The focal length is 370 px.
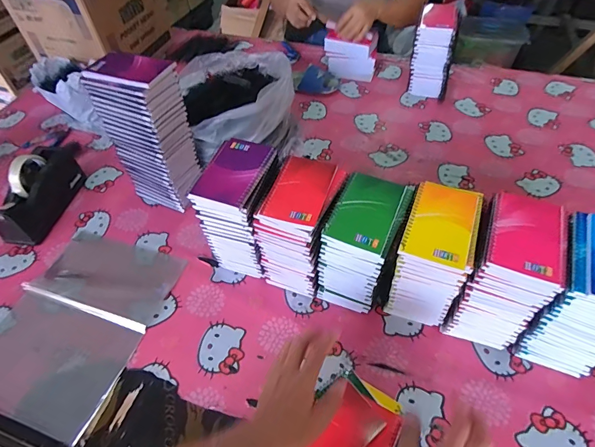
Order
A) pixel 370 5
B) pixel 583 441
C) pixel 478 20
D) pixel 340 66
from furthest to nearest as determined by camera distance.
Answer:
pixel 478 20 → pixel 340 66 → pixel 370 5 → pixel 583 441

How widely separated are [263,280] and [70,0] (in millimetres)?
897

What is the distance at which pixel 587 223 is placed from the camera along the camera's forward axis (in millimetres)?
490

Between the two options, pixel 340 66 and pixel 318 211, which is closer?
pixel 318 211

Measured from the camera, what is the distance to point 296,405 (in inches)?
16.68

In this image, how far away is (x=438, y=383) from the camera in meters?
0.56

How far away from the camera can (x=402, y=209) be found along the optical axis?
0.53 m

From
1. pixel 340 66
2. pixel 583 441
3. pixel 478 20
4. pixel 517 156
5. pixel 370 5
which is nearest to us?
pixel 583 441

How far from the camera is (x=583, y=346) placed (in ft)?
1.65

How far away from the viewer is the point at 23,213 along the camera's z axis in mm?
765

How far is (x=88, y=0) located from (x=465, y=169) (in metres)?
1.05

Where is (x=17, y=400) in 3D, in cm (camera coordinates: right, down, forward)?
(-43.6, 27.5, 58.0)

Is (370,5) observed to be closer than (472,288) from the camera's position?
No

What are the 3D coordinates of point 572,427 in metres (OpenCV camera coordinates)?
(0.385, 0.286, 0.522)

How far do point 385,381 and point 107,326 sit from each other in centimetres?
47.4

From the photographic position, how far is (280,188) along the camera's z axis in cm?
55.5

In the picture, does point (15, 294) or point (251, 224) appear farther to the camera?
point (15, 294)

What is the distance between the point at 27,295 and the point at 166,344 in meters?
0.30

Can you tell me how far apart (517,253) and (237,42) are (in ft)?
3.87

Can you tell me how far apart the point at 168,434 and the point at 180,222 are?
0.41 m

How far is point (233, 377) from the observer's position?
588 mm

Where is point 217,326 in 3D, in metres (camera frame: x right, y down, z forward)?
(-0.138, 0.176, 0.642)

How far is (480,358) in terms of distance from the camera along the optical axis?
0.59 metres
